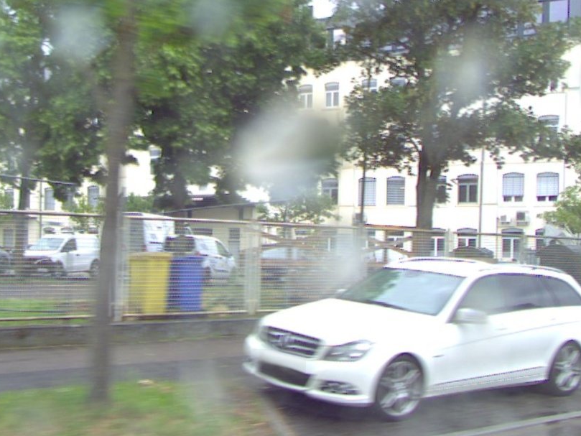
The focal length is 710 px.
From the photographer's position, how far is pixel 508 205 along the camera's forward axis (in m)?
53.2

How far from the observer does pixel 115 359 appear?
19.5ft

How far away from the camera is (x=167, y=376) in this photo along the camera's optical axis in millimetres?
7224

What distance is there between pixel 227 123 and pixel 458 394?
40.2ft

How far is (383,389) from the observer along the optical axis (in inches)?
270

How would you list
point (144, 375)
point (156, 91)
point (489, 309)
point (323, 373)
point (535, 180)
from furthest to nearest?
point (535, 180)
point (489, 309)
point (144, 375)
point (323, 373)
point (156, 91)

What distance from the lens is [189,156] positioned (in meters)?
18.2

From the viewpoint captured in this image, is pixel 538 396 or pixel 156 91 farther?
pixel 538 396

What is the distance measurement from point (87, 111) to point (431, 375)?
47.4ft

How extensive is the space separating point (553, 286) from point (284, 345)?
330cm

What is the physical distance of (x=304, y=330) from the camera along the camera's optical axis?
6861 mm

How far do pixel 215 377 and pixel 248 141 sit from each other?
12127 mm

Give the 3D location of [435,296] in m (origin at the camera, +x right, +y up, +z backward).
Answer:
(1.68, -0.90, -8.88)

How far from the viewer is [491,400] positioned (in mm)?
7812

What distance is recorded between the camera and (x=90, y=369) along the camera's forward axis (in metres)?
5.65

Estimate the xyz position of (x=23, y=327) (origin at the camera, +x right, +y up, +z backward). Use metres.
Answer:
(-3.70, -1.46, -9.30)

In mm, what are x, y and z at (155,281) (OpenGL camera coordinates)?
(-2161, -986, -11133)

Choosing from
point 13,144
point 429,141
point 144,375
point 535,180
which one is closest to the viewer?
point 144,375

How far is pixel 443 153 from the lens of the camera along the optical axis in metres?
18.9

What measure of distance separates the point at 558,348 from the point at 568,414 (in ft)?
2.46

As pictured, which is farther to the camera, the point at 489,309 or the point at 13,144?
the point at 13,144

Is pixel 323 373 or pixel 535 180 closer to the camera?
pixel 323 373

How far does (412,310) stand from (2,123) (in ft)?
53.3
